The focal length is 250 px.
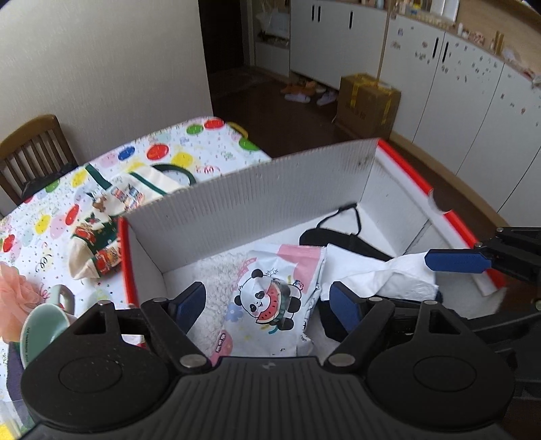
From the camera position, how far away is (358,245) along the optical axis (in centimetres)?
27.0

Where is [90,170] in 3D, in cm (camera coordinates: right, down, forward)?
(-32.4, -10.0, 37.0)

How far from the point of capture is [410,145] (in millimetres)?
1500

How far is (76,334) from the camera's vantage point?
0.201ft

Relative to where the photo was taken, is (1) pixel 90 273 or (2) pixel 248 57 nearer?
(1) pixel 90 273

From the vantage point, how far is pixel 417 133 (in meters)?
1.411

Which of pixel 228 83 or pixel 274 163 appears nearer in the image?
pixel 274 163

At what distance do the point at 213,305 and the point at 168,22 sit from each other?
1.107 m

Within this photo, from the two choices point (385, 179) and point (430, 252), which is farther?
point (385, 179)

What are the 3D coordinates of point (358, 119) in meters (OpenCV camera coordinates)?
(0.600, -0.699, 1.496)

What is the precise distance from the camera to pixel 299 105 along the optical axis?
1947 millimetres

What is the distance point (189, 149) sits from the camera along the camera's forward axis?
0.405m

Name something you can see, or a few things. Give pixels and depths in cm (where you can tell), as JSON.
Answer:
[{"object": "pink puff", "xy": [17, 290]}, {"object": "dotted tablecloth", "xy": [189, 152], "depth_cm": 40.0}, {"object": "Christmas-print fabric bag", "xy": [112, 216], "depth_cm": 30.1}, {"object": "white cloth", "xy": [382, 274], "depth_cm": 20.0}, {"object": "white corrugated box", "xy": [256, 193], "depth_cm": 23.7}, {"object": "green mug", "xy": [40, 332]}]

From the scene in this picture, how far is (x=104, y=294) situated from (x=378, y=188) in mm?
347

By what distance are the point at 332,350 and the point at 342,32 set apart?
2.006 m

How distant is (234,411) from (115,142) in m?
1.225

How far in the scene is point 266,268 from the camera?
0.720 feet

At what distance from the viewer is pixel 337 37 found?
4.820 ft
